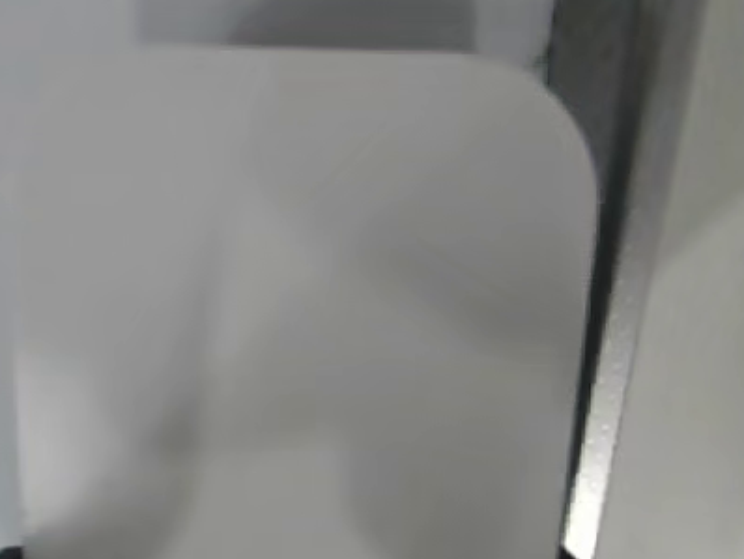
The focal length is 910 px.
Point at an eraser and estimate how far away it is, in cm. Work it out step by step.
Location: (283, 333)
Edges: (22, 464), (563, 483)
Size in pixels = √((563 - 22)² + (483 - 464)²) = 541 px
Real size ≈ 5.7 cm
Depth = focal length × real size / size in pixels = 910 × 5.7 / 541 = 9.6 cm
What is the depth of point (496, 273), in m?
0.088
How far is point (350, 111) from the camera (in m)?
0.085
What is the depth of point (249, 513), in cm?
9.6
